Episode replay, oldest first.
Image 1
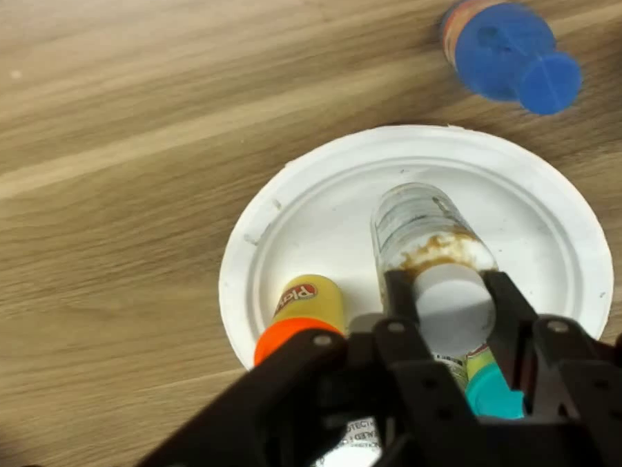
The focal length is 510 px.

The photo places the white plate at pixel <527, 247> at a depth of 276 mm.
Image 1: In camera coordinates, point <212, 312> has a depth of 322 mm.
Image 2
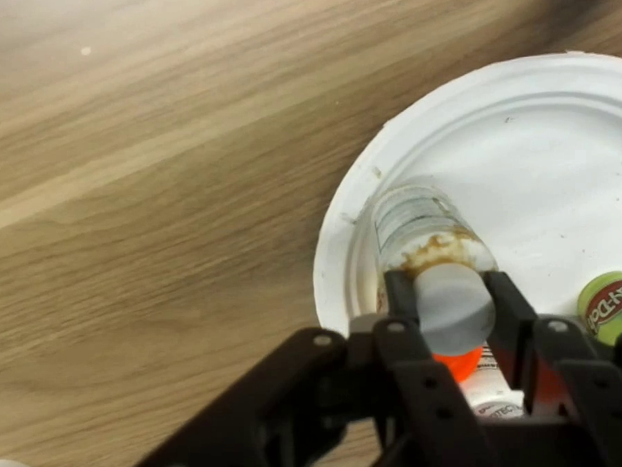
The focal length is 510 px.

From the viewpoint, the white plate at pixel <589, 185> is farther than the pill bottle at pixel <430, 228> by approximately 68 mm.
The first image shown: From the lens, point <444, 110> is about 246 mm away.
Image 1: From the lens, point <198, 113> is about 260 mm away.
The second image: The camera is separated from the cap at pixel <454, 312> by 149 mm.
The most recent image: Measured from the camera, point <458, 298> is 149 mm away.
